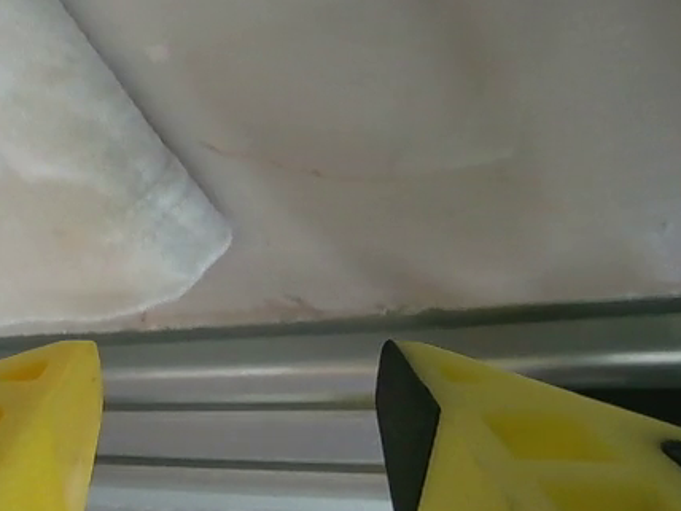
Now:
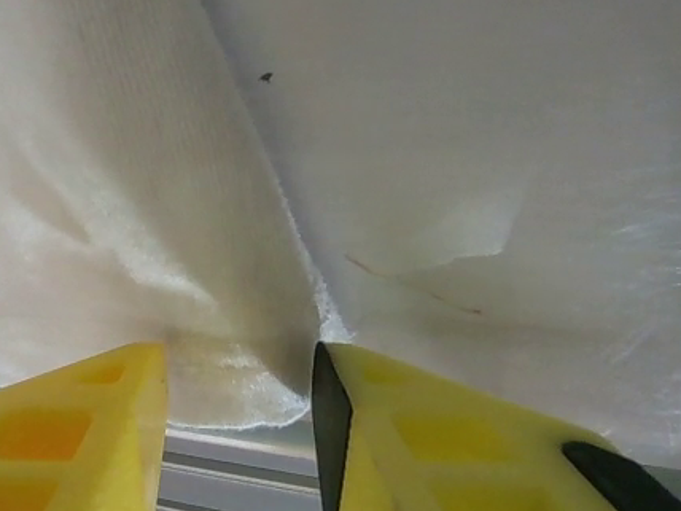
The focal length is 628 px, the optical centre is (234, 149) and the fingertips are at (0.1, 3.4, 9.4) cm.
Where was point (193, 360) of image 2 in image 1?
[97, 251]
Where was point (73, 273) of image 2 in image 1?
out of view
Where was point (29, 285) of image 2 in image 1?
out of view
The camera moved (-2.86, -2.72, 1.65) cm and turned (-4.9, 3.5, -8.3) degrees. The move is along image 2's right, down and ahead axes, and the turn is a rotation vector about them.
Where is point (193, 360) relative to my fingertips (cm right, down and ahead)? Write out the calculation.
In image 1: (97, 251)
Lens distortion: small
Corrected for the turn = (97, 251) rotated by (4.9, -3.5, 8.3) degrees = (48, 174)
Shift in y = 174 − 360 = -186 px
Pixels from centre = 174 − 149 = 25 px
Depth = (focal length × move down − pixels from centre × move ahead) / shift = (628 × (-2.72) − 25 × 1.65) / (-186) = (-1708.16 − 41.25) / (-186) = -1749.41 / (-186) = 9.4 cm
Right of the camera = (x − centre x) × depth / focal length = (193 − 234) × 9.4 / 628 = -0.6 cm
Down from the camera = (y − centre y) × depth / focal length = (360 − 149) × 9.4 / 628 = 3.2 cm
From the fingertips = (right, down, depth) − fingertips = (-0.6, 3.2, 9.4) − (0.1, 3.4, 9.4) = (-0.7, -0.2, 0.0) cm
Between the fingers? yes
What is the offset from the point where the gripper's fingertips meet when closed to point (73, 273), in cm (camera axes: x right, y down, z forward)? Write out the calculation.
In image 1: out of view, so can't triangulate
Estimated depth ≈ 9.7 cm
Right of the camera = (x − centre x) × depth / focal length = (73 − 234) × 9.7 / 628 = -2.5 cm
Down from the camera = (y − centre y) × depth / focal length = (273 − 149) × 9.7 / 628 = 1.9 cm
From the fingertips = (right, down, depth) − fingertips = (-2.5, 1.9, 9.7) − (0.1, 3.4, 9.4) = (-2.6, -1.5, 0.3) cm
Between the fingers? maybe
